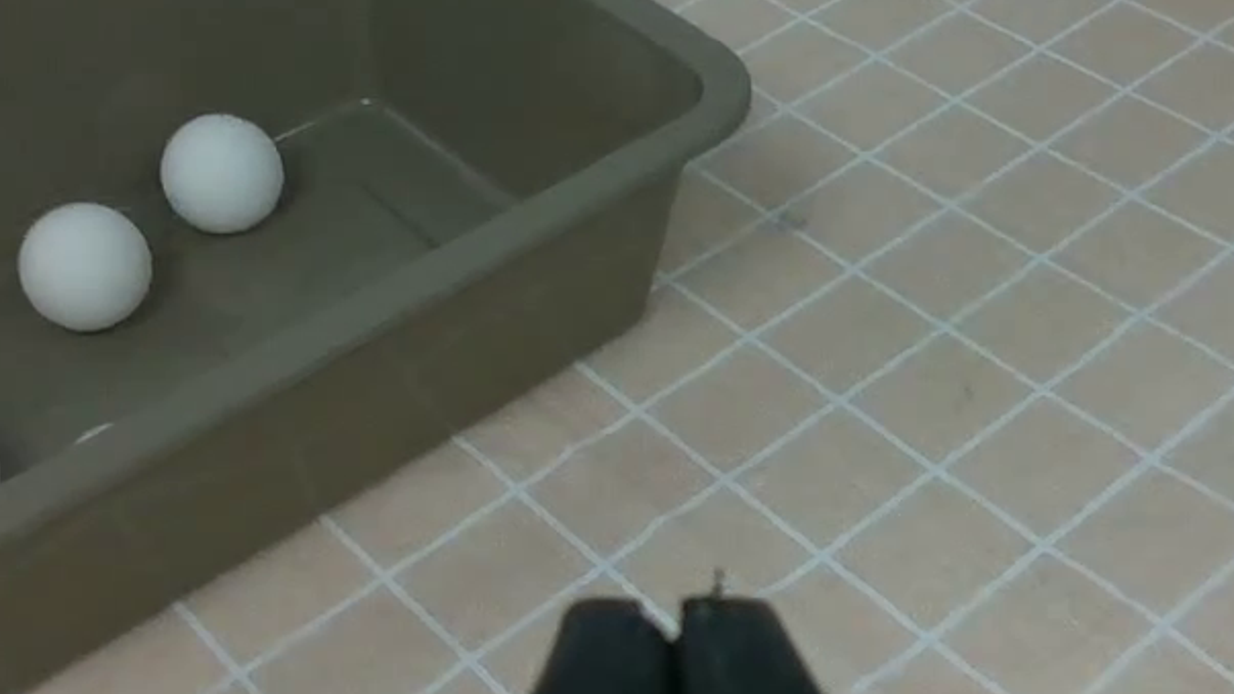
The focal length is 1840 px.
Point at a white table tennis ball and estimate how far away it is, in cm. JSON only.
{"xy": [80, 246], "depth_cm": 59.1}
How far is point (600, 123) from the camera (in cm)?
59.4
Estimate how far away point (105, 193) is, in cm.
64.6
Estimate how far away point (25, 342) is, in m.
0.606
